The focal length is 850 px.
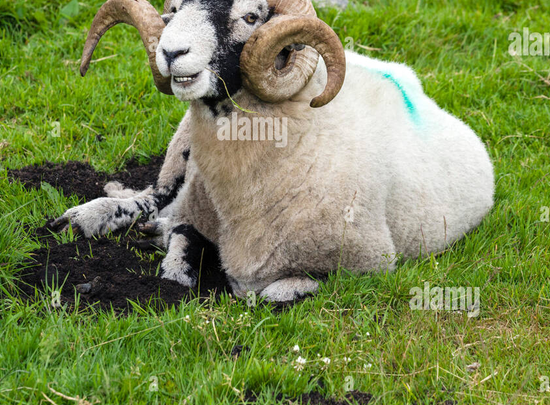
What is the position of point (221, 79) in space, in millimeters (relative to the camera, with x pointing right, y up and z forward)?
(-295, 681, 4685)

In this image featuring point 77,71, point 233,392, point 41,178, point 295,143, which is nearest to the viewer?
point 233,392

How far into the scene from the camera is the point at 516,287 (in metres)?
5.18

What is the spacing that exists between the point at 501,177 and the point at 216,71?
9.37 ft

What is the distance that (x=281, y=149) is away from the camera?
200 inches

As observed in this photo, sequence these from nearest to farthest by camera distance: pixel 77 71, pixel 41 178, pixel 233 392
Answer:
pixel 233 392, pixel 41 178, pixel 77 71

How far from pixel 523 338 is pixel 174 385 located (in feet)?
6.43

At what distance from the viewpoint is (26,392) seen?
3.94 metres

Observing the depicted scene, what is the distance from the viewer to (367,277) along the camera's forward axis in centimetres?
513

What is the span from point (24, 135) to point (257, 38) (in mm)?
2732

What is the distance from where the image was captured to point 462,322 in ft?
16.0

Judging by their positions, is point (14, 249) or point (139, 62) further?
point (139, 62)

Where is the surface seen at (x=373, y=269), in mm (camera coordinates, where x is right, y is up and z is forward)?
(602, -408, 5224)

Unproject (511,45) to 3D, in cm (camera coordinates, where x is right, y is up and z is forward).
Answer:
(225, 149, 808)

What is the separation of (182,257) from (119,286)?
0.48 m

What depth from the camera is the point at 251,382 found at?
13.7ft

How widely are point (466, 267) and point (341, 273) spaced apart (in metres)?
0.85

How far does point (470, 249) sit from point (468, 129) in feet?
3.50

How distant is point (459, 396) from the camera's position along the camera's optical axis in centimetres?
425

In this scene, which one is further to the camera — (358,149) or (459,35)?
(459,35)

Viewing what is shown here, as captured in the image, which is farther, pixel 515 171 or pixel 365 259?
pixel 515 171

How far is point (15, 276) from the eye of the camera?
16.4 ft

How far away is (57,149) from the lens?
6.57 m
